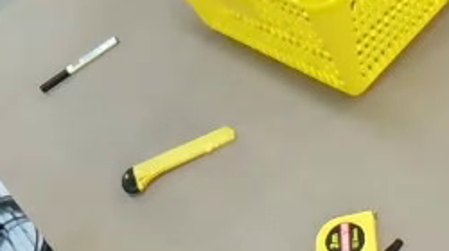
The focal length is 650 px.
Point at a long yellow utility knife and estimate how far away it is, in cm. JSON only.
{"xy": [139, 176], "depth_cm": 74.7}
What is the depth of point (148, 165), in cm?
75.2
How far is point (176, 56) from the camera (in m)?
0.876
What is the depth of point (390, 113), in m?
0.707
